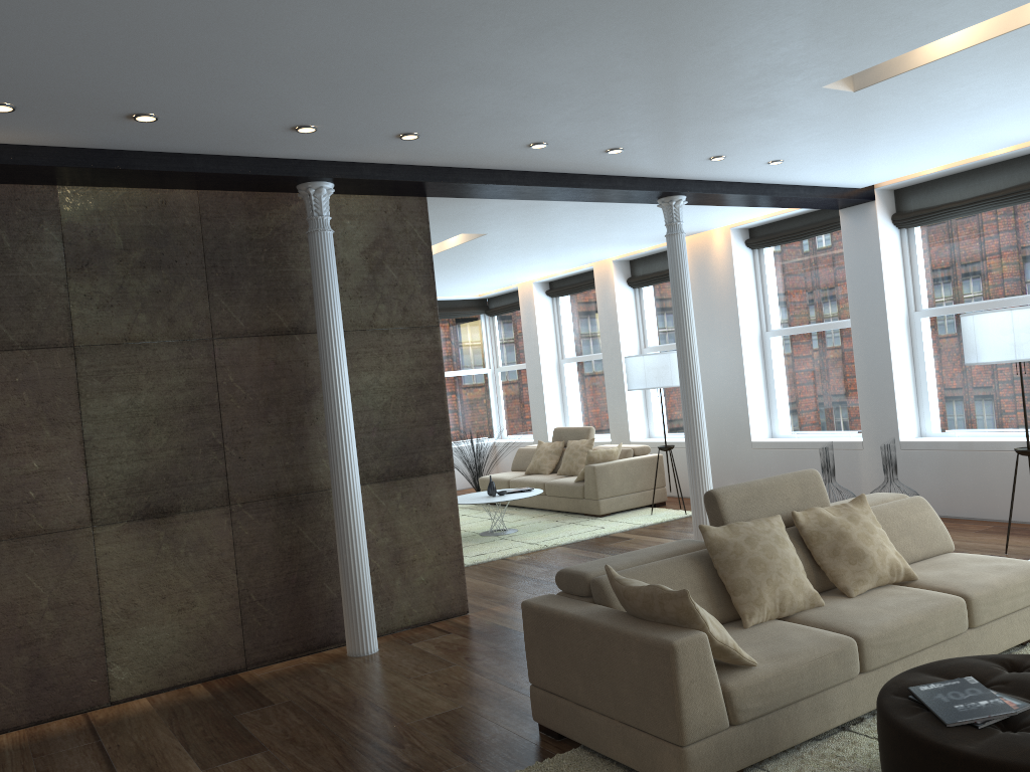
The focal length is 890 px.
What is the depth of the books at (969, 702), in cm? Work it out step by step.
Opposite edges: (920, 701), (1029, 701)
True size: about 35.8 cm
Apparent size = 1029 - 920 = 109 px
Distance = focal length * true size / apparent size = 890 * 35.8 / 109 = 292.3 cm
